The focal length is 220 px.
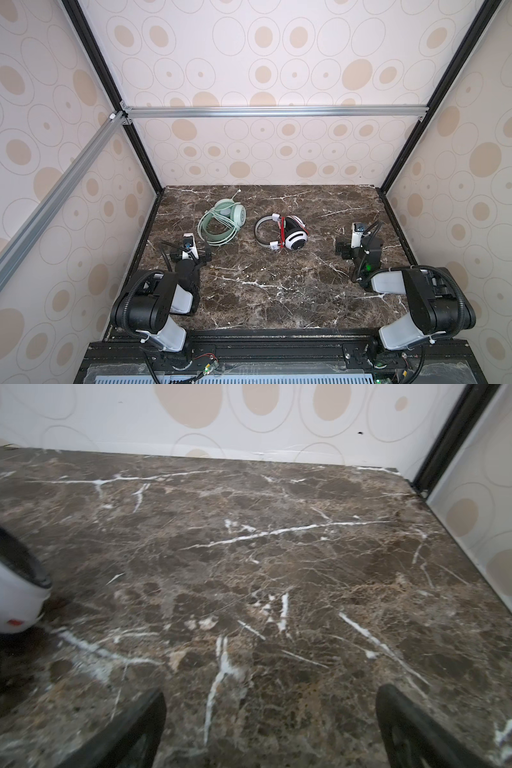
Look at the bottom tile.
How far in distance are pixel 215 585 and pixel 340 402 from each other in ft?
1.101

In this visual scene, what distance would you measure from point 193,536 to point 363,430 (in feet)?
1.091

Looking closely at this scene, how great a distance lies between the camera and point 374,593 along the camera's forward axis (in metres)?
0.219

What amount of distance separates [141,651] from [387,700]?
178mm

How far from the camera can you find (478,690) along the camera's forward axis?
0.161 meters

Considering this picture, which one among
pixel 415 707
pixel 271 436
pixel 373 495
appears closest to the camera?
pixel 415 707

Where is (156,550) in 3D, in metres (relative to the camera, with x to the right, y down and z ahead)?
(-0.112, -0.027, 0.255)

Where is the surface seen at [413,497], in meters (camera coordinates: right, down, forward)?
(0.254, -0.119, 0.331)

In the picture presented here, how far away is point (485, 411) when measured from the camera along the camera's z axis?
294mm

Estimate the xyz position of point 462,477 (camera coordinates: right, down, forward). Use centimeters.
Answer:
(34.3, -15.4, 33.3)

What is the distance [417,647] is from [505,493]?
27.1 centimetres

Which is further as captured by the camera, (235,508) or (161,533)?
(235,508)

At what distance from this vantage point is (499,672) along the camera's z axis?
0.554ft

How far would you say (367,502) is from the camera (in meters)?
0.320

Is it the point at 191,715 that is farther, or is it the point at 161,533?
the point at 161,533

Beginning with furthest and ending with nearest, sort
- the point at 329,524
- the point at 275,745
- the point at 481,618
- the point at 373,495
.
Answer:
the point at 373,495, the point at 329,524, the point at 481,618, the point at 275,745

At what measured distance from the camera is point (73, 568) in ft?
0.782

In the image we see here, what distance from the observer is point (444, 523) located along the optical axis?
1.203 ft

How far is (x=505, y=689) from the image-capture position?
0.161m

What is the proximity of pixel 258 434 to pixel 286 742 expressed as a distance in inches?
15.93

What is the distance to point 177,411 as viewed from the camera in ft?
1.176

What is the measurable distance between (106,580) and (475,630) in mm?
362

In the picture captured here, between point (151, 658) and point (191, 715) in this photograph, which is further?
point (151, 658)
